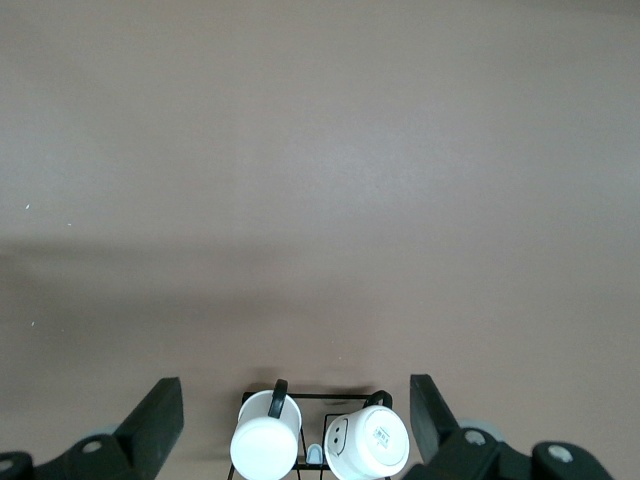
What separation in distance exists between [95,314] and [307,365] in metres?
0.352

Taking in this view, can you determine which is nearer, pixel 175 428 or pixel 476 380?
pixel 175 428

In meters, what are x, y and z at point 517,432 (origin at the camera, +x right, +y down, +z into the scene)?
(0.343, 0.336, 0.674)

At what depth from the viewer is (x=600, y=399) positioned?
674 millimetres

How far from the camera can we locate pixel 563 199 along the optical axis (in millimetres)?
631

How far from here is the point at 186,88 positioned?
0.583 m

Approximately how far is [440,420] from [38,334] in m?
0.707

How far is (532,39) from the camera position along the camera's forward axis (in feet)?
1.963

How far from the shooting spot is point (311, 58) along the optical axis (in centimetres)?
58.6

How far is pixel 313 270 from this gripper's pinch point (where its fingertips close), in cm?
46.1

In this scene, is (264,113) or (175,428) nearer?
(175,428)

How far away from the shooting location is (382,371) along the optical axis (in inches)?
25.61

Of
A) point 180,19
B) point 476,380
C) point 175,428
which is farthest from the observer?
point 476,380

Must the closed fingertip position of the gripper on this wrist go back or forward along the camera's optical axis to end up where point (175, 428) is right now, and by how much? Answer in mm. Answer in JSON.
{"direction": "back", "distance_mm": 22}

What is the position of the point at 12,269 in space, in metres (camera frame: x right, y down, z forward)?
(-0.486, 0.044, 0.601)

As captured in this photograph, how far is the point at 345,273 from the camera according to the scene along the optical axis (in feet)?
2.061

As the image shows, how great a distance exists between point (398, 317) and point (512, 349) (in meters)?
0.207

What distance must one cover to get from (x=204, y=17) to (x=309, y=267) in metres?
0.410

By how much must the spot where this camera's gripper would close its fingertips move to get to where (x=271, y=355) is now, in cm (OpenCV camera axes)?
(-7.3, 12.8, 47.5)

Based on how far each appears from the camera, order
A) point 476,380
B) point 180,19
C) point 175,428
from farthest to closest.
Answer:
point 476,380 → point 180,19 → point 175,428

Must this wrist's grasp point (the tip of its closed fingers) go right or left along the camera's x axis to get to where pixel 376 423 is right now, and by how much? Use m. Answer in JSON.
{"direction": "right", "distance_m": 0.080}

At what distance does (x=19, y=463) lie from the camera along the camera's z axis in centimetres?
9.7

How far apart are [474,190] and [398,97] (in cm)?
19.1

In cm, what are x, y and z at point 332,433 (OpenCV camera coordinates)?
(1.4, 26.9, 54.0)

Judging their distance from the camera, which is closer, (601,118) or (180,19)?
(180,19)

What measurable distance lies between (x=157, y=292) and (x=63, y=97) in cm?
32.6

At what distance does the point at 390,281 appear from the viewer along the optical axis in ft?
2.077
